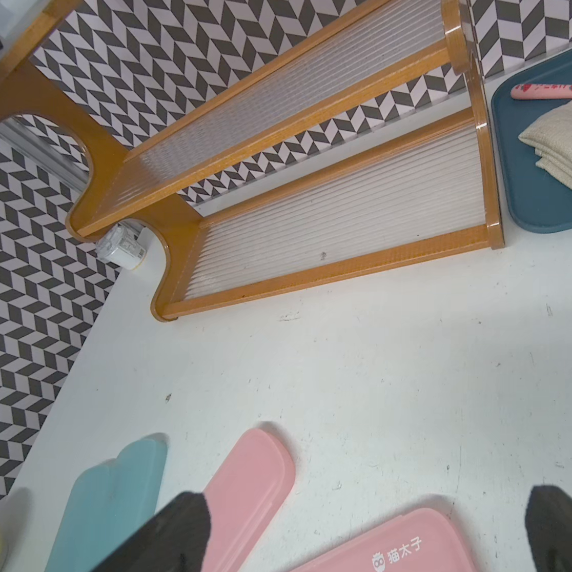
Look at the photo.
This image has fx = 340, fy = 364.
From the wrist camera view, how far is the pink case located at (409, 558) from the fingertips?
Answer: Approx. 185mm.
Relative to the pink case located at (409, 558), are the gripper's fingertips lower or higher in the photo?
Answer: Higher.
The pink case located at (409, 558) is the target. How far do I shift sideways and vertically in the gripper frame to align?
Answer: 44mm to the right, 163mm down.
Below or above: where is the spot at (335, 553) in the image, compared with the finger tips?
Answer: Below.
